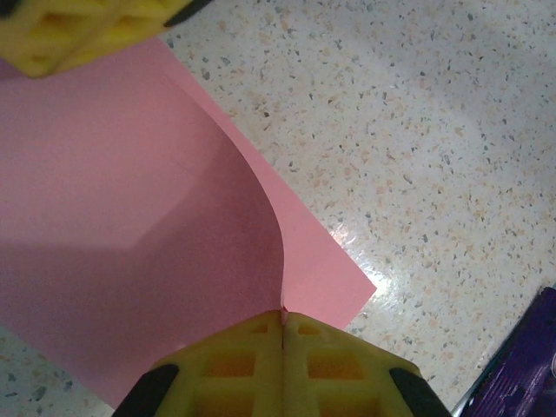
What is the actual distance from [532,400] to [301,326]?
0.157 m

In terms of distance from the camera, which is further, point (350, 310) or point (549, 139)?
point (549, 139)

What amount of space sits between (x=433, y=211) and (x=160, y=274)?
0.421 feet

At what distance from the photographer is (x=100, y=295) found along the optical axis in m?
0.116

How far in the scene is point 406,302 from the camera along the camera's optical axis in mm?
158

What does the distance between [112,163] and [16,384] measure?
0.077 meters

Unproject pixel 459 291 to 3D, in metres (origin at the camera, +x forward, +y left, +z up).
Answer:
(0.169, -0.091, -0.042)

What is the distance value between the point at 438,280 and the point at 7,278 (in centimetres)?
17.5

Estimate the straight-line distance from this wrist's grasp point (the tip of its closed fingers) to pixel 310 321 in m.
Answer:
0.013

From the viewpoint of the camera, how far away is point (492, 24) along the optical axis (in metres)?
0.180

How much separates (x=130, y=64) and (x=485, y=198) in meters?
0.177

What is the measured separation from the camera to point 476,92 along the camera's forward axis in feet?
0.576

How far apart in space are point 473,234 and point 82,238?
6.96 inches

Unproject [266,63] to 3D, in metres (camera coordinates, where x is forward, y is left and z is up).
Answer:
(0.137, 0.005, 0.059)

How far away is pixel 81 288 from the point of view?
11.4cm

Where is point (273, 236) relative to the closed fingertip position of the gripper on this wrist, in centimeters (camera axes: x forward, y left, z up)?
(4.5, 0.3, 2.3)

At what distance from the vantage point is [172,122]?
12.4cm

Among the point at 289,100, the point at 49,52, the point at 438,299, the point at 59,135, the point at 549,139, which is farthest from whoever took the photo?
the point at 549,139

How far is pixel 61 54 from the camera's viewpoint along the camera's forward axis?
0.075m

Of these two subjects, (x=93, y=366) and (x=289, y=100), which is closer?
(x=93, y=366)

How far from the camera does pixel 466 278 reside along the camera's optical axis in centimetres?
17.1

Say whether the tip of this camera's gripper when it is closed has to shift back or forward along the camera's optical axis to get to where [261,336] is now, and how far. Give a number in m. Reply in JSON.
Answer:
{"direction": "back", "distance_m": 0.017}

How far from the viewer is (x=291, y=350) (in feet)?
0.229

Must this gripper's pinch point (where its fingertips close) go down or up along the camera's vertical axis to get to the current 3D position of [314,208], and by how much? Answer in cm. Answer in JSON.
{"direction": "up", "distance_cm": 3.4}

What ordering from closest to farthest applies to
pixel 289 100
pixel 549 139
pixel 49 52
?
pixel 49 52
pixel 289 100
pixel 549 139

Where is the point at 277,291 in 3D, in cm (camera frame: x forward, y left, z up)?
(13.8, 0.0, -3.4)

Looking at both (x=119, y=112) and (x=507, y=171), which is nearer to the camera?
(x=119, y=112)
